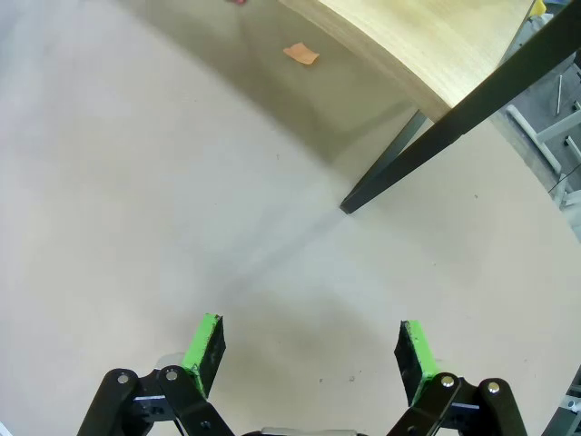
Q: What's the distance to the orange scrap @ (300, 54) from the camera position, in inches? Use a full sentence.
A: The orange scrap @ (300, 54) appears at a camera distance of 11.4 inches.
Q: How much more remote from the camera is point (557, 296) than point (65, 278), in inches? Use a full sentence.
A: The difference in camera distance, point (557, 296) minus point (65, 278), is 2.3 inches.
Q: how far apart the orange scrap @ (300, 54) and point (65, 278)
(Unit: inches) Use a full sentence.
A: The actual distance between the orange scrap @ (300, 54) and point (65, 278) is close to 11.7 inches.
